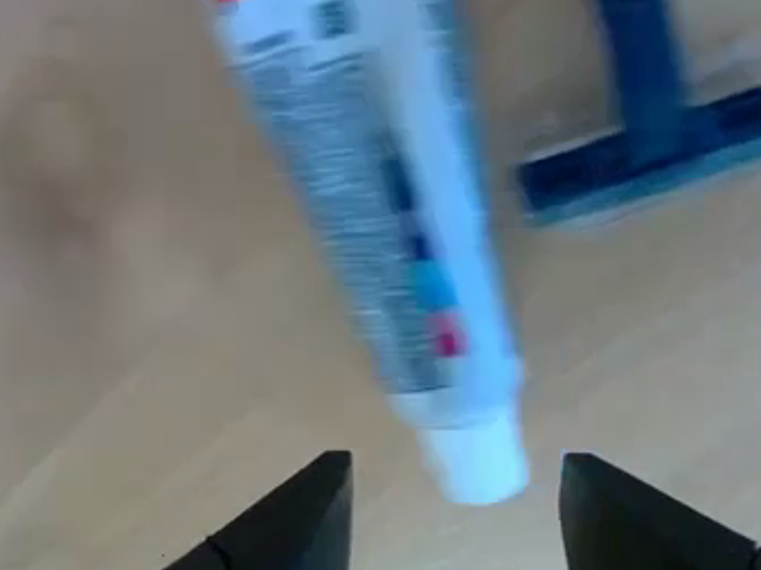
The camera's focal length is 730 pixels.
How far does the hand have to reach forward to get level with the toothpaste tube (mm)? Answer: approx. 15 millimetres
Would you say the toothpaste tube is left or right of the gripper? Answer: left
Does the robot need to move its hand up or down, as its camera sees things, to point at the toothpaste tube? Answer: up
